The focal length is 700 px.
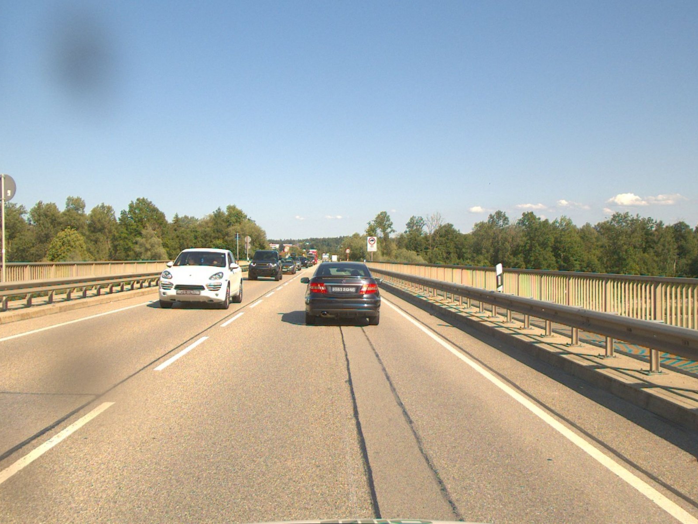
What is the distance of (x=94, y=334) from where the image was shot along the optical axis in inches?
509

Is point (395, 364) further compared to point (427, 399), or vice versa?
point (395, 364)

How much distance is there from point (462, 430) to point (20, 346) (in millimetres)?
7921

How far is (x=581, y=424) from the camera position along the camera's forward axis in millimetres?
6567

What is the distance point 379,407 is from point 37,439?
3.17m

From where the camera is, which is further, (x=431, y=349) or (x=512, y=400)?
(x=431, y=349)

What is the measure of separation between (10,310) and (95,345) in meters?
5.74

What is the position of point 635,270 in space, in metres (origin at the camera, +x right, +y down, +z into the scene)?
(4.70, 0.13, 11.63)

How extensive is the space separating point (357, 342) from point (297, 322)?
11.8 feet

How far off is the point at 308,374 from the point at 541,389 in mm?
2859

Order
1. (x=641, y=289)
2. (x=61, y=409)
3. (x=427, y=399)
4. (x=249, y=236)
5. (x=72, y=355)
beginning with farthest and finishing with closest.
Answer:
(x=249, y=236)
(x=641, y=289)
(x=72, y=355)
(x=427, y=399)
(x=61, y=409)

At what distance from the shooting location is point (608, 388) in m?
8.27

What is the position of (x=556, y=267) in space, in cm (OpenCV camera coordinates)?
(452, 12, 1545)

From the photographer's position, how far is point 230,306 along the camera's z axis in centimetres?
2033

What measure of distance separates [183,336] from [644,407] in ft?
27.4

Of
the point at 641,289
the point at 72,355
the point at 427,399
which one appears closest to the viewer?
the point at 427,399

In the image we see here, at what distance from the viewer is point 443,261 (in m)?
30.3

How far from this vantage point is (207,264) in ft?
67.9

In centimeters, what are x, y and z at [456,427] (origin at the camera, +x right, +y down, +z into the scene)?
(96, 141, 634)

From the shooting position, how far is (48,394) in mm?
7431

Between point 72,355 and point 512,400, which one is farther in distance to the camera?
point 72,355

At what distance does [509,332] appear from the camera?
1305cm

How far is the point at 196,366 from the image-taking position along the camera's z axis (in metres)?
9.50
